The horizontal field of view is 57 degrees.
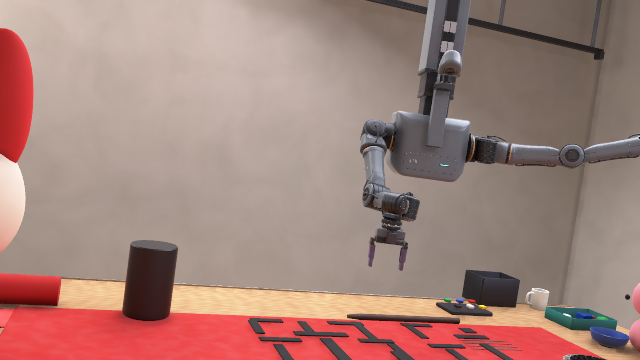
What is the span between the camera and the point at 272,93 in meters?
4.093

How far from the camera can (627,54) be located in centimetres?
471.2

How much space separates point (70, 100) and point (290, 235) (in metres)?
1.701

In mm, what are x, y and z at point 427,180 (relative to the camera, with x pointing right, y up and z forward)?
(824, -4, 4541)

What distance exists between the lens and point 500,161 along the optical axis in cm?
249.1

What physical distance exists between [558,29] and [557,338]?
10.828ft

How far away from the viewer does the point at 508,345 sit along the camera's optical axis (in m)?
2.055

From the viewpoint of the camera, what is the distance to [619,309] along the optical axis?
4.504 metres

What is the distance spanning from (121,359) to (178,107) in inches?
103.97

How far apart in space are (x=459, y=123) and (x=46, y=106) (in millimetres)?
2556

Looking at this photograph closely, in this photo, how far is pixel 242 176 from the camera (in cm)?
408.1

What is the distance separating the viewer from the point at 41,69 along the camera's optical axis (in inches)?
142.60

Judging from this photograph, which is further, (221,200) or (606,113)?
(606,113)

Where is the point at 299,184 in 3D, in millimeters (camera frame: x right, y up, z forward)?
(-146, -32, 4217)

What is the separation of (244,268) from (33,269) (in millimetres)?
1341

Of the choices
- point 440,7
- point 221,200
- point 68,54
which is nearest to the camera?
point 440,7

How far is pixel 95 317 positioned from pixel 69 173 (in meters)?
2.226

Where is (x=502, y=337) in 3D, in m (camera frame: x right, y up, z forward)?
(0.661, -0.570, 2.146)

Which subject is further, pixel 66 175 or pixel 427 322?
pixel 66 175

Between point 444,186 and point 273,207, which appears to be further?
point 444,186

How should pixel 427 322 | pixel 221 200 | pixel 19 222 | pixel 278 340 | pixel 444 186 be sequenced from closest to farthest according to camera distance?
pixel 19 222 < pixel 278 340 < pixel 427 322 < pixel 221 200 < pixel 444 186

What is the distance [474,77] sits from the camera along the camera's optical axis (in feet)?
15.052

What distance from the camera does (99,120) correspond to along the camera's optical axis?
3.755m
